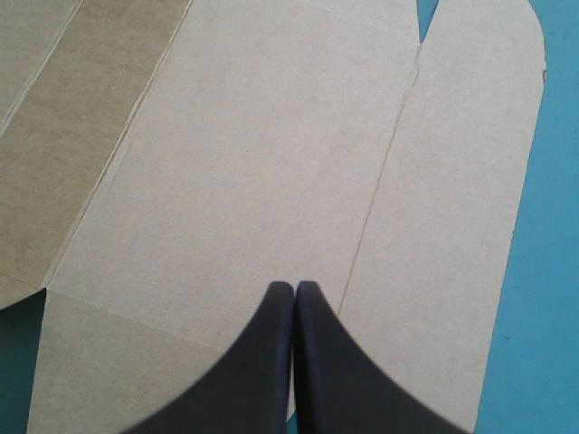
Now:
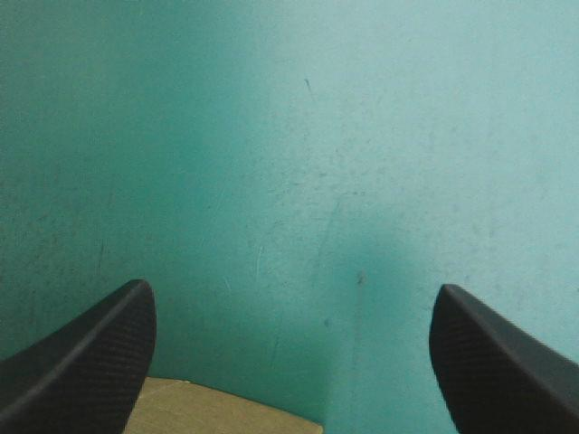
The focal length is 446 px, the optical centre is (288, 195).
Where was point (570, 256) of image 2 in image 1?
out of view
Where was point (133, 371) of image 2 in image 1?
on the gripper
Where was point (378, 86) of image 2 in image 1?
out of view
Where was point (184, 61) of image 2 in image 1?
out of view
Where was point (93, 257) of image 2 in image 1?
out of view
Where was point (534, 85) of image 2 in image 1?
out of view
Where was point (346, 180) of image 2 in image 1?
out of view
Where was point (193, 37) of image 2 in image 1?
out of view
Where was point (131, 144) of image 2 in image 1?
out of view
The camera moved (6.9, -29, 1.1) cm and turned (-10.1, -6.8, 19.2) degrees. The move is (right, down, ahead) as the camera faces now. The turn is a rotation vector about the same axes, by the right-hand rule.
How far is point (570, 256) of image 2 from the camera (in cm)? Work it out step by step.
In image 1: out of view, so can't triangulate
Depth by eye: about 28.4 cm
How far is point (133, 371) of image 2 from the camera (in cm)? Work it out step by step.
In image 1: it moves with the camera, so can't triangulate
Depth by eye: about 10.8 cm
